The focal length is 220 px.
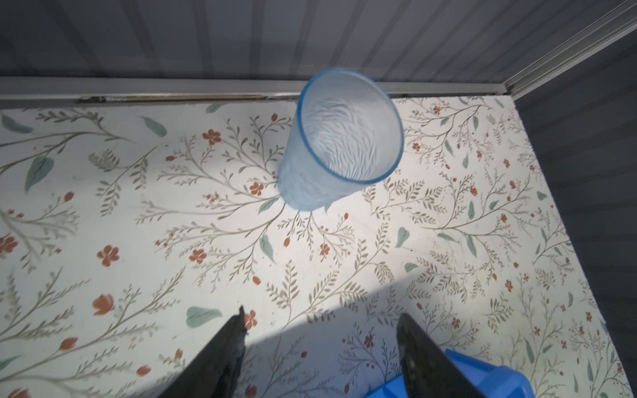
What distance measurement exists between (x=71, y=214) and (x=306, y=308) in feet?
0.79

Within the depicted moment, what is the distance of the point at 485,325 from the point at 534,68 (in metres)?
0.51

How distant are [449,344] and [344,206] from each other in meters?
0.22

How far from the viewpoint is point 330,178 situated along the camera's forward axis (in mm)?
147

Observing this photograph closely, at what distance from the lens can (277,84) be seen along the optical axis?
1.055ft

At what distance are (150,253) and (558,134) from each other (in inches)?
29.56

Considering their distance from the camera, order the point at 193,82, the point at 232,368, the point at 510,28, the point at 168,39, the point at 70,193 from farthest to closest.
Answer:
the point at 510,28 → the point at 193,82 → the point at 168,39 → the point at 70,193 → the point at 232,368

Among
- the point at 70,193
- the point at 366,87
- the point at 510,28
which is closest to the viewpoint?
the point at 366,87

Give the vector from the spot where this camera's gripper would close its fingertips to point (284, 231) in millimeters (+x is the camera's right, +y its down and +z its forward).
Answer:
(-40, -16, 169)

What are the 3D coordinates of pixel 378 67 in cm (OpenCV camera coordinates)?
(9.7, -20.0, 36.3)

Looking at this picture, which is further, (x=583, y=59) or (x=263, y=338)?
(x=583, y=59)

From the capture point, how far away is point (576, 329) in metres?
0.38

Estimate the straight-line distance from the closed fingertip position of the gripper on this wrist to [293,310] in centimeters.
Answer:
16.8

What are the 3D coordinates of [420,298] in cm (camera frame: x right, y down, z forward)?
(13.7, 12.5, 30.2)

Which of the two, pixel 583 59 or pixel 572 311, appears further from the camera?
pixel 583 59

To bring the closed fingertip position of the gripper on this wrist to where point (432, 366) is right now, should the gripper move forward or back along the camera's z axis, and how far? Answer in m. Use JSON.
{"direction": "back", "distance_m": 0.028}

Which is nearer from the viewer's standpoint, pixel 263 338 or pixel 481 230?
pixel 263 338

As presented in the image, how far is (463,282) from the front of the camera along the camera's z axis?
331mm

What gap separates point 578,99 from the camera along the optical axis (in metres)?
0.45

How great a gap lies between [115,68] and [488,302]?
22.33 inches

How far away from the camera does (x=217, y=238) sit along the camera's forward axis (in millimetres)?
238

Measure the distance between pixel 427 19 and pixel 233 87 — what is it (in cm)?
27.2

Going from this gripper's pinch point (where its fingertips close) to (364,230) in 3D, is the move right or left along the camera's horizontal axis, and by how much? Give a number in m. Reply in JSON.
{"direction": "right", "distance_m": 0.062}

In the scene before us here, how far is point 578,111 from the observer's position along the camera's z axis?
45.0cm

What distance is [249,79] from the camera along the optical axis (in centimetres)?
31.5

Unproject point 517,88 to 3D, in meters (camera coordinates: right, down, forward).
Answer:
(0.460, -0.240, 0.517)

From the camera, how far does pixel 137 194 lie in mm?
224
